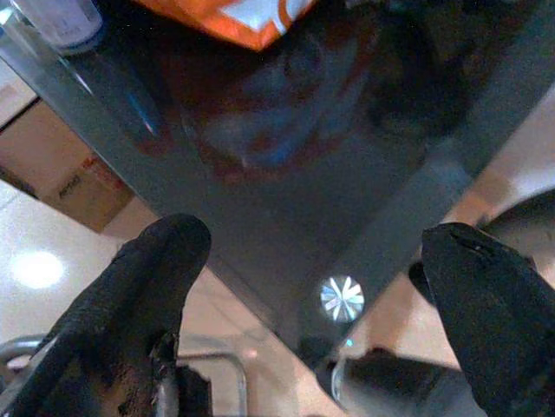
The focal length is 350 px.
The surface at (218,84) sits 317 mm from the camera.
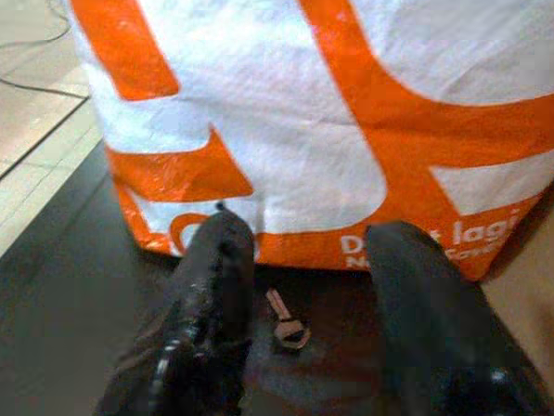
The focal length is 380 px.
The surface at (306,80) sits 167 mm from the camera.
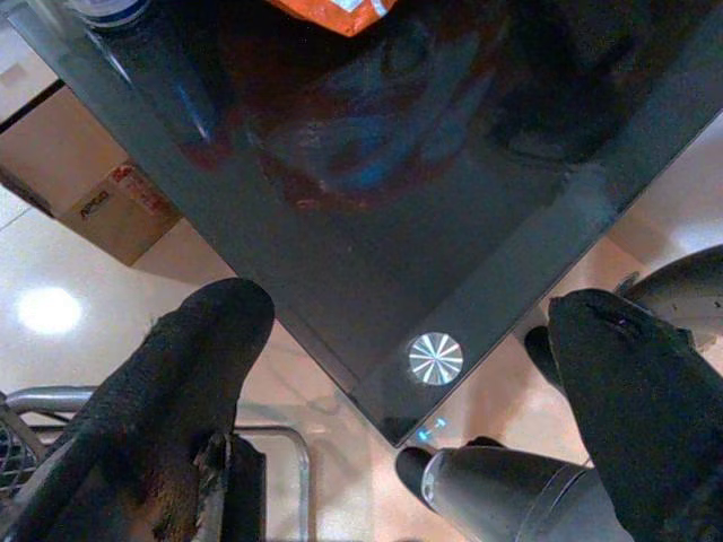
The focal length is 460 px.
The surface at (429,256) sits 266 mm from the camera.
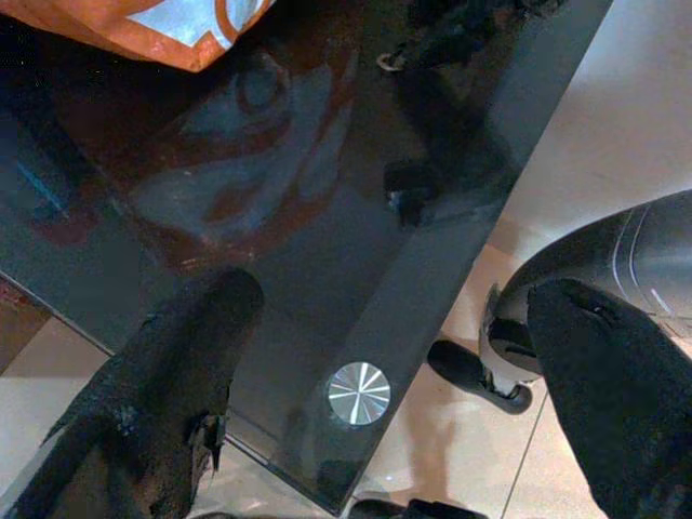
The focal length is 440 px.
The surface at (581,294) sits 87 mm from the camera.
